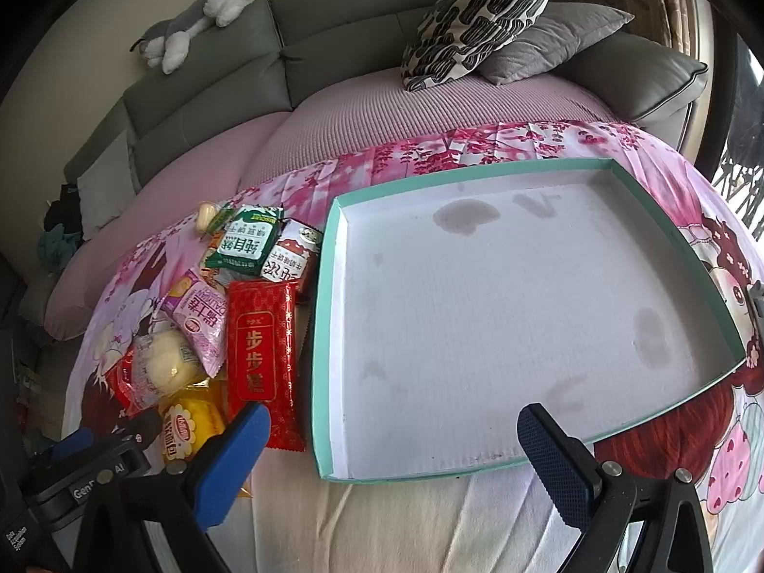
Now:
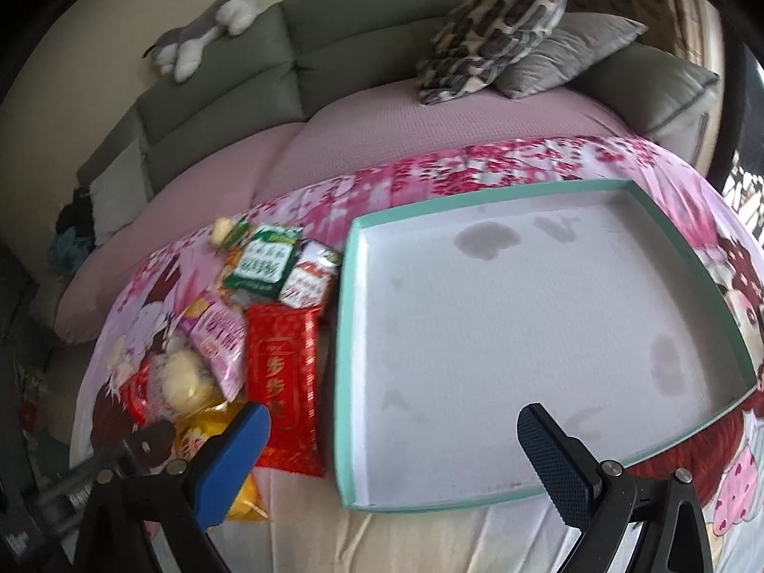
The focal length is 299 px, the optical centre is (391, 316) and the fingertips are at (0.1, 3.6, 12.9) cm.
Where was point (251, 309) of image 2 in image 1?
[232, 286]
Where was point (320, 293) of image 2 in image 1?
[300, 269]
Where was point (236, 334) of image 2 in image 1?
[218, 310]
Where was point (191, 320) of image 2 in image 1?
[174, 300]
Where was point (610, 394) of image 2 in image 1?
[593, 364]
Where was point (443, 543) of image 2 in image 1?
[425, 515]
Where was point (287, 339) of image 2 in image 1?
[266, 312]
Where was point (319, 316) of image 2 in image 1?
[299, 290]
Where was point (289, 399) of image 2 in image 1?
[267, 372]
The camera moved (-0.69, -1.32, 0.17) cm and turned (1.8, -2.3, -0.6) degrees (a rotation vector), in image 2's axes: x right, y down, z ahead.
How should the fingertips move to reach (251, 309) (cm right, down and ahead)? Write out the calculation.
Same point in image 1: (232, 286)
Lens distortion: too large to triangulate
Estimated depth ≈ 20.9 cm
Right of the camera ≈ -10.6 cm
Down from the camera ≈ -0.6 cm
Offset = (right, down, depth) − fingertips = (-10.6, -0.6, 20.9) − (0.1, 3.6, 12.9) = (-10.7, -4.2, 8.0) cm
Between the fingers? no
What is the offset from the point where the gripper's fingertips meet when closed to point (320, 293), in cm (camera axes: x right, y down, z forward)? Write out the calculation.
Same point in image 1: (300, 269)
Lens distortion: too large to triangulate
Estimated depth ≈ 23.7 cm
Right of the camera ≈ -5.8 cm
Down from the camera ≈ -1.9 cm
Offset = (right, down, depth) − fingertips = (-5.8, -1.9, 23.7) − (0.1, 3.6, 12.9) = (-5.9, -5.5, 10.8) cm
Between the fingers? no
